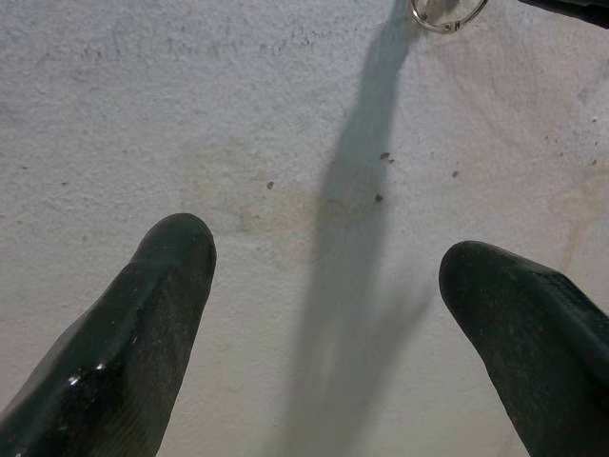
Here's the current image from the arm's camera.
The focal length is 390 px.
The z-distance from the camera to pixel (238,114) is 17.5 centimeters.
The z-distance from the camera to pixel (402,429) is 32.9 centimeters.
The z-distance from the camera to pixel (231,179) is 18.9 centimeters.
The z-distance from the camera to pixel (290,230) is 21.4 centimeters.
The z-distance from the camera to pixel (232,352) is 24.4 centimeters.
